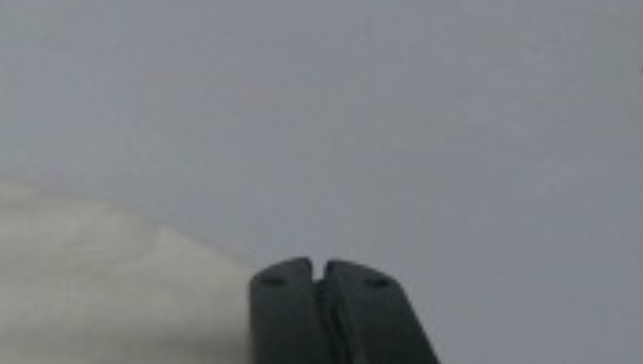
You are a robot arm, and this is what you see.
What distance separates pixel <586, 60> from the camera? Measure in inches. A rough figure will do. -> Approximately 9 inches.
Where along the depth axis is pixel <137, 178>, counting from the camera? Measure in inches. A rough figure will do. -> Pixel <137, 178> sits about 6 inches away.
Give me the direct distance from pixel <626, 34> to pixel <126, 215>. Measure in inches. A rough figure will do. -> Best guess: 6 inches.
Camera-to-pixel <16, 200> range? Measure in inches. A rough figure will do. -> 6 inches from the camera.
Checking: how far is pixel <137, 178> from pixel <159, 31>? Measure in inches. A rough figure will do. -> ~2 inches
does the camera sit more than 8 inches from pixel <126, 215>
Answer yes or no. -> No
